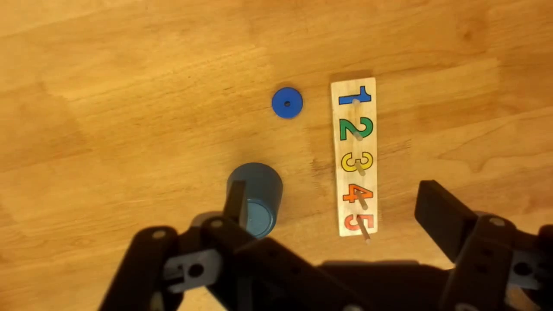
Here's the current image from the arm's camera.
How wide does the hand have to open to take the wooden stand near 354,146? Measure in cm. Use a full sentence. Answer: The wooden stand near 354,146 is roughly 5.6 cm across.
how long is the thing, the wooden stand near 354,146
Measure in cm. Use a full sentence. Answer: The actual length of the wooden stand near 354,146 is close to 21.7 cm.
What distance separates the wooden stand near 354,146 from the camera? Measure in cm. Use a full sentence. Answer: The depth of the wooden stand near 354,146 is 41.2 cm.
